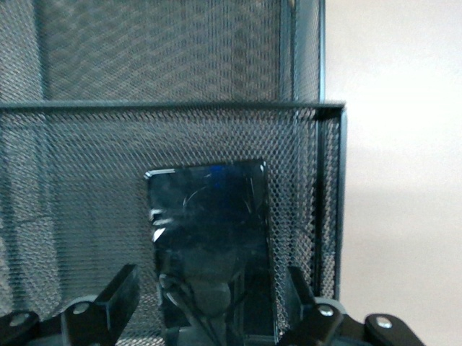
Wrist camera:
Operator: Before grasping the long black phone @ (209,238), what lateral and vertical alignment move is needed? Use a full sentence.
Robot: Aiming the tool tip at the long black phone @ (209,238) without moving forward requires 3 millimetres left and 22 millimetres up.
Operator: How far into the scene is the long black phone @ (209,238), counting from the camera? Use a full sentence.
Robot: The z-distance from the camera to the long black phone @ (209,238) is 163 millimetres.
